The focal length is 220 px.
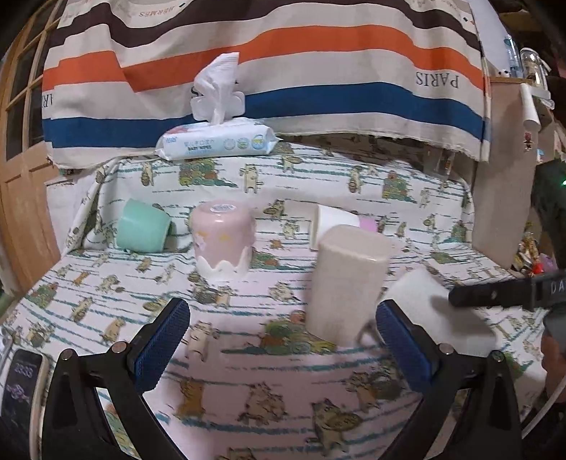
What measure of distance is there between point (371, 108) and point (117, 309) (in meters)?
0.524

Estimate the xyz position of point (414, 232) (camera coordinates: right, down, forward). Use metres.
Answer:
(0.330, 0.004, 0.486)

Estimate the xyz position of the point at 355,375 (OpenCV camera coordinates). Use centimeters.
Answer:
(6.7, 13.3, 16.2)

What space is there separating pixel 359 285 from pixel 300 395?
0.348 feet

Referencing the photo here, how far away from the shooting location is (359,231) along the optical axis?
209mm

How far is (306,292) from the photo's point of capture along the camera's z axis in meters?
0.280

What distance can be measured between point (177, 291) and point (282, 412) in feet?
0.629

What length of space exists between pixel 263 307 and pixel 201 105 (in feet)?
1.210

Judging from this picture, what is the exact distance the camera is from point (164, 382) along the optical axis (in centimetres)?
13.8

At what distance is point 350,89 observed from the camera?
0.372m

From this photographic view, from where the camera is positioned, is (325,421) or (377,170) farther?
(377,170)

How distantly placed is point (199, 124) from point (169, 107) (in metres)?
0.087

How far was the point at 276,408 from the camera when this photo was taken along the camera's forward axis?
132 millimetres

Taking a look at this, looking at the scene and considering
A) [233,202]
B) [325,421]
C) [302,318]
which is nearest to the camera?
[325,421]

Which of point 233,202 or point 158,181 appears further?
point 158,181

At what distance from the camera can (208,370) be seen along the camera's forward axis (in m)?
0.161

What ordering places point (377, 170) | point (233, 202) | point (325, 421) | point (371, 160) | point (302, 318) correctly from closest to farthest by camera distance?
point (325, 421) → point (302, 318) → point (233, 202) → point (377, 170) → point (371, 160)

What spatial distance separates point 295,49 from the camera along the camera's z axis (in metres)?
0.336

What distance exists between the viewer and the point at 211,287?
0.274 metres

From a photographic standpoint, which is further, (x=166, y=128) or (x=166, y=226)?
(x=166, y=128)

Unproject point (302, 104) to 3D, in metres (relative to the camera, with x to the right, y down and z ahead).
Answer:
(0.041, -0.260, 0.405)

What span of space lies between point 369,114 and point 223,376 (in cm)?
46.2

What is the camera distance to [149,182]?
1.179ft
